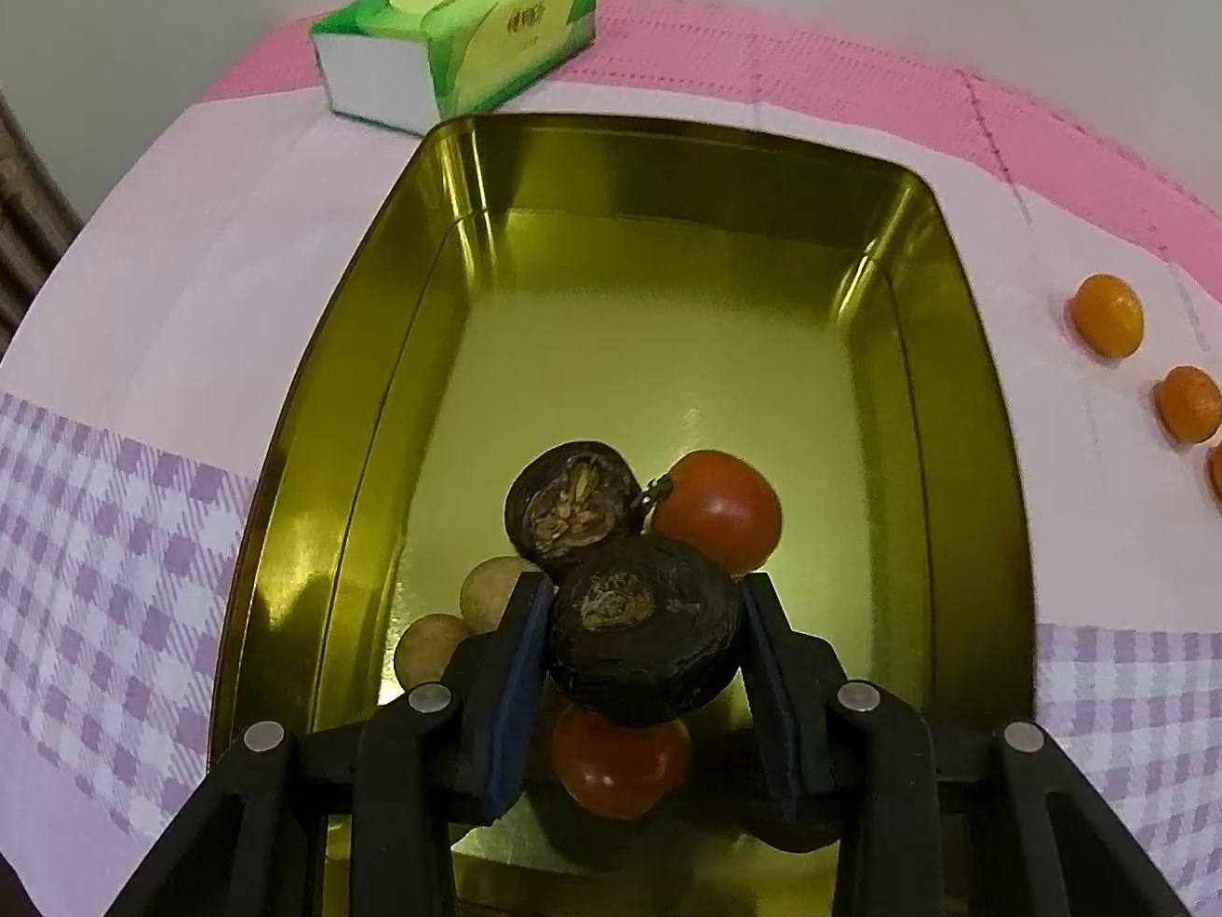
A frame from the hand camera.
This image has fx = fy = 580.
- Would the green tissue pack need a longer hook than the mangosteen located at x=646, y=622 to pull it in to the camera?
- yes
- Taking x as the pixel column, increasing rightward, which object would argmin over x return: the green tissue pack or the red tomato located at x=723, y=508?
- the green tissue pack
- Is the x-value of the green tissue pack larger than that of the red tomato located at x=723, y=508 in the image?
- no
